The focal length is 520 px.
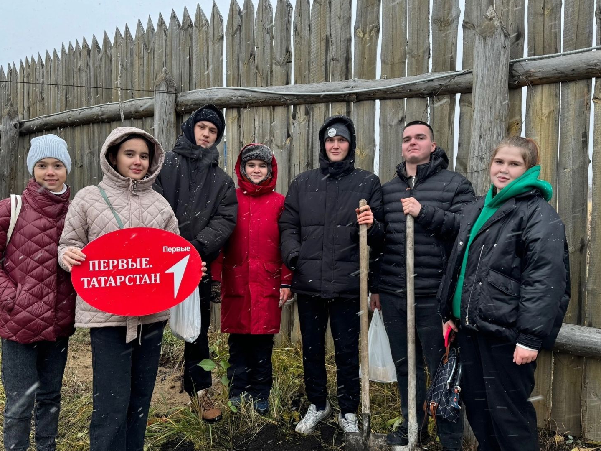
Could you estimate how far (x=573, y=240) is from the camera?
132 inches

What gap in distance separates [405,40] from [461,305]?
2138 mm

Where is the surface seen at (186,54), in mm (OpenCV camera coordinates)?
(-1172, -1754, 5410)

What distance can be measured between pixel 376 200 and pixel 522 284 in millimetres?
1157

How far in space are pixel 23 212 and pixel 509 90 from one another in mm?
3050

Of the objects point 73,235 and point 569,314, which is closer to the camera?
point 73,235

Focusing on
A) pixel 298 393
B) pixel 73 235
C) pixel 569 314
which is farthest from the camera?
pixel 298 393

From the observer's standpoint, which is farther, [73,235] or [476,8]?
[476,8]

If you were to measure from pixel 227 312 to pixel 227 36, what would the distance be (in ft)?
9.17

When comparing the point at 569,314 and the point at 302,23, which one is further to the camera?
the point at 302,23

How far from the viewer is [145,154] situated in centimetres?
268

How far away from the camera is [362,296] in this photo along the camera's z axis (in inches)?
126

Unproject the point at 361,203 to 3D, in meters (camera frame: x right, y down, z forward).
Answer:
(0.37, -0.13, 3.21)

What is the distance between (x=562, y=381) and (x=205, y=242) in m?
2.54

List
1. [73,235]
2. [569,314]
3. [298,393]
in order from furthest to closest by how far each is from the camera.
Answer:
[298,393] > [569,314] > [73,235]

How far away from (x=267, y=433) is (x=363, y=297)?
113 centimetres

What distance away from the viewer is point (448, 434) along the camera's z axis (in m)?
3.15

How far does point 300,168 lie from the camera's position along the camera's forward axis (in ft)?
15.0

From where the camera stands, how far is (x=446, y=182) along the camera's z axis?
10.8 ft

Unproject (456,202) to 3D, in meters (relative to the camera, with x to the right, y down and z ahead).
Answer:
(0.97, -0.14, 3.24)

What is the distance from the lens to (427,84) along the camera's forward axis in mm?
3754

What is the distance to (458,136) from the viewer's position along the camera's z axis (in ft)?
12.2

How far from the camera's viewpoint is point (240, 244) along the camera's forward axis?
370 centimetres
